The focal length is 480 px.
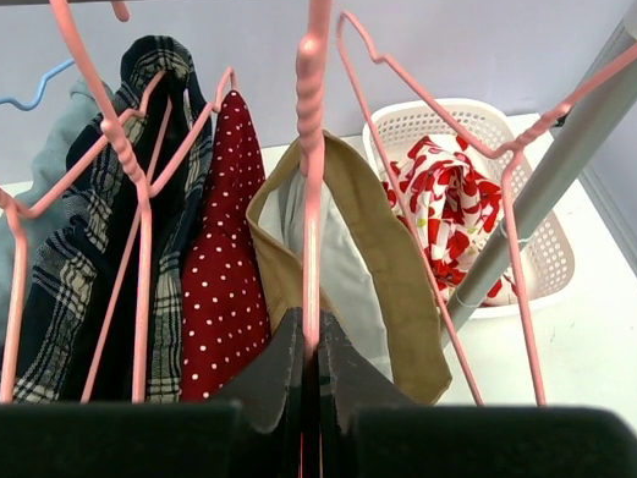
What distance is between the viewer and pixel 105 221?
0.961 ft

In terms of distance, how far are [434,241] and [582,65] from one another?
481 millimetres

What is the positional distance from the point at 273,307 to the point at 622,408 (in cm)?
53.8

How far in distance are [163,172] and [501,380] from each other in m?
0.505

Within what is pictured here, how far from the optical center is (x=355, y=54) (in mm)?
675

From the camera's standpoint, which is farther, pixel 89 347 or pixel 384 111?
pixel 384 111

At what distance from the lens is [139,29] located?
1.872ft

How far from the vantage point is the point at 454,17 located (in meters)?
0.661

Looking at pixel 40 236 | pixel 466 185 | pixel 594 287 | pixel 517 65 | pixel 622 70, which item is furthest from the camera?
pixel 517 65

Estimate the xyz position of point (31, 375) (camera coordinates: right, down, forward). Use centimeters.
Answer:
(-14.2, 6.8, 23.1)

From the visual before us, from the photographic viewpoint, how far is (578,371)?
622 mm

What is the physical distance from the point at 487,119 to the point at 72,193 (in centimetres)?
65.3

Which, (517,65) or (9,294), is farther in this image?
(517,65)

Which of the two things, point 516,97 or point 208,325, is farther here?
point 516,97

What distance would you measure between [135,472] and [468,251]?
65.8 centimetres

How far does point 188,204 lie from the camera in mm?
320

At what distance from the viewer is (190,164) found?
0.341 m

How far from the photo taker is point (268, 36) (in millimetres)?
618

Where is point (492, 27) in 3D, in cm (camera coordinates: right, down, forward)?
(24.9, -30.2, 69.0)

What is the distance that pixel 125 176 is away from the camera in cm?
31.0

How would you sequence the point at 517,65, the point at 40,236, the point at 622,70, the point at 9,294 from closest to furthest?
the point at 622,70 < the point at 40,236 < the point at 9,294 < the point at 517,65

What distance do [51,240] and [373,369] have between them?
225mm

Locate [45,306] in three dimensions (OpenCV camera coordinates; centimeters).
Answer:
(-14.3, 3.5, 24.7)
